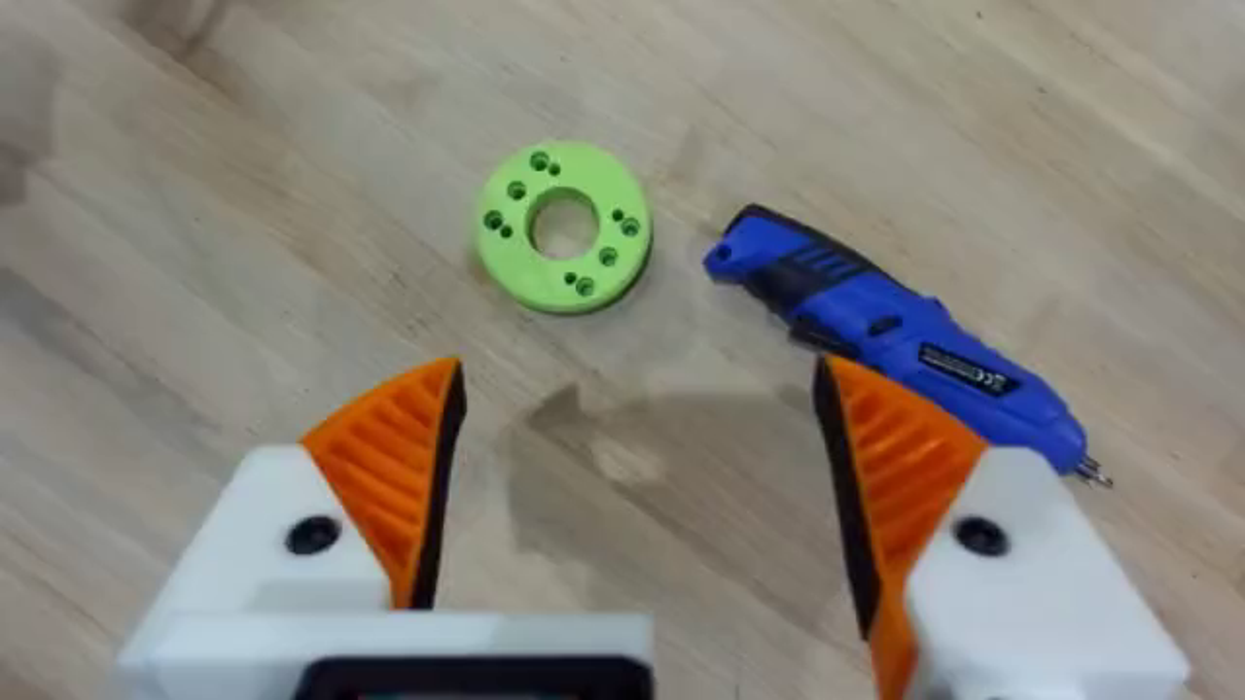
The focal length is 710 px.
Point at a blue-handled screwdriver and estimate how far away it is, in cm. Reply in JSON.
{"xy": [895, 349], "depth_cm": 33.7}
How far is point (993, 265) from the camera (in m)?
0.38
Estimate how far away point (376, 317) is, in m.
0.38
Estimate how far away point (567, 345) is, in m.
0.38
